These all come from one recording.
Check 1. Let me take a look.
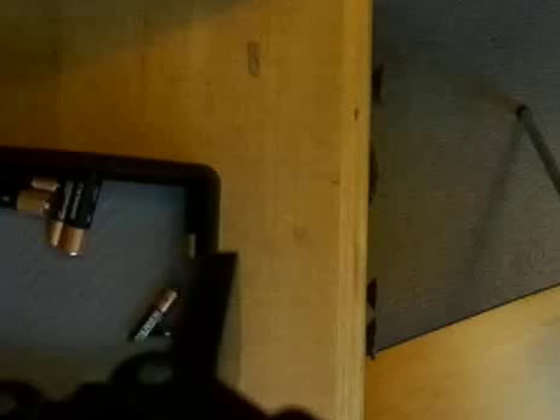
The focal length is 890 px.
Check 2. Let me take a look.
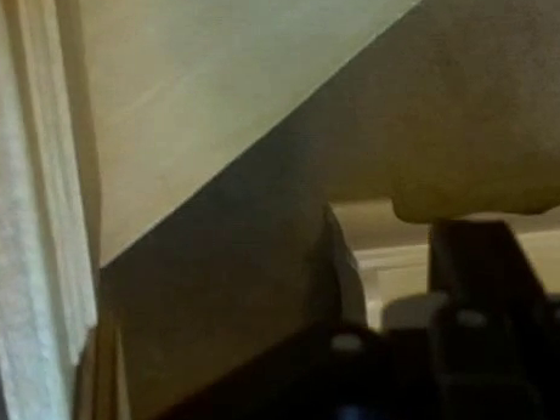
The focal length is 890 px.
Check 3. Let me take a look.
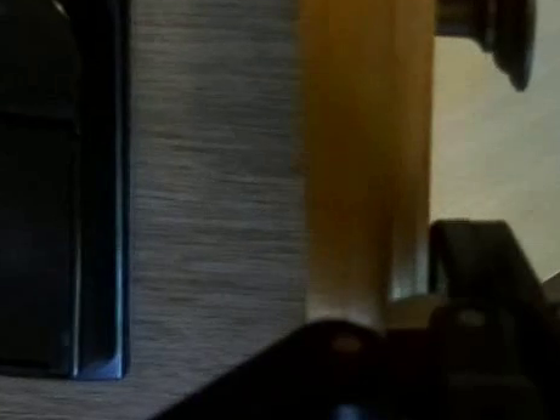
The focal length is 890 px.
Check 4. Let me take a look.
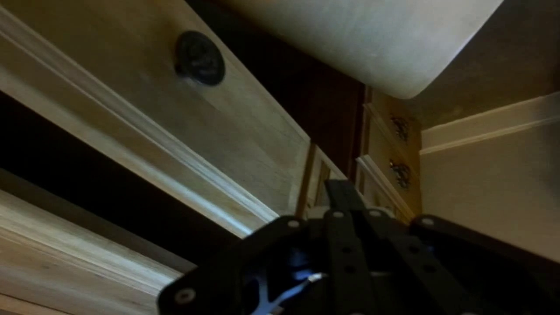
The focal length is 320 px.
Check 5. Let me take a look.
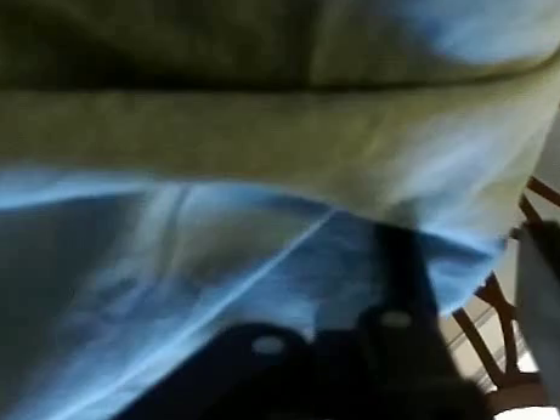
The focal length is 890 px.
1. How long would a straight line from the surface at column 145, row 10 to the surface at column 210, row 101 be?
15 millimetres
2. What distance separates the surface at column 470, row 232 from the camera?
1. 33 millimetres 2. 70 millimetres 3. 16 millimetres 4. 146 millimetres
4. 146 millimetres
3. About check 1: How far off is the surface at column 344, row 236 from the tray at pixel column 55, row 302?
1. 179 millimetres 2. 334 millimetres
1. 179 millimetres
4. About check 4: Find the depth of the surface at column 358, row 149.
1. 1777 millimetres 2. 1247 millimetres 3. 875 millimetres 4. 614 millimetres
4. 614 millimetres
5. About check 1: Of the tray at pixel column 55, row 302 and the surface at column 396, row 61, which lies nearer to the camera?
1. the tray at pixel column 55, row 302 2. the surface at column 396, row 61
1. the tray at pixel column 55, row 302
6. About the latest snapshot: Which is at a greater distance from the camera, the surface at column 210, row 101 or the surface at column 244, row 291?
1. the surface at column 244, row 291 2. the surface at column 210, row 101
1. the surface at column 244, row 291
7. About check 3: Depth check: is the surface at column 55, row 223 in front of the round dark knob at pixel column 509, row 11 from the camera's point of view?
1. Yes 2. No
2. No
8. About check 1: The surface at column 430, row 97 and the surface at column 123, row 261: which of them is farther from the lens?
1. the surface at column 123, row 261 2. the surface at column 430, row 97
2. the surface at column 430, row 97
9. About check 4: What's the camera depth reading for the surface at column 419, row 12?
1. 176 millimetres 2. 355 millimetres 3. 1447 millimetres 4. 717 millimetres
2. 355 millimetres
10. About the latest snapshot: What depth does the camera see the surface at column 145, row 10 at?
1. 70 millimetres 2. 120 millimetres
2. 120 millimetres
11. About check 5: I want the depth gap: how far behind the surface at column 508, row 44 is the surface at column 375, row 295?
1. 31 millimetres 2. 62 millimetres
1. 31 millimetres
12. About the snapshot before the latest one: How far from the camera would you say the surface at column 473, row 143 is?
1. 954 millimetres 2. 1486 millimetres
1. 954 millimetres
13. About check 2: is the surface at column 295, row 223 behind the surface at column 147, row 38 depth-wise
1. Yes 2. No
1. Yes
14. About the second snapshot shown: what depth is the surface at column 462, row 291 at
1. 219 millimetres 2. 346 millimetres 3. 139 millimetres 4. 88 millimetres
3. 139 millimetres
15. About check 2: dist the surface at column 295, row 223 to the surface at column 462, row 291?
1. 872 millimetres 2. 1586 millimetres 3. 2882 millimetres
1. 872 millimetres
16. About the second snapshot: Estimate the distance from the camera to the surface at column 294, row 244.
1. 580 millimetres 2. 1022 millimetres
2. 1022 millimetres
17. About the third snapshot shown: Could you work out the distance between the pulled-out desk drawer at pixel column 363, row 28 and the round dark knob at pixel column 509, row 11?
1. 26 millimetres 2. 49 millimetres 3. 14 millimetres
2. 49 millimetres
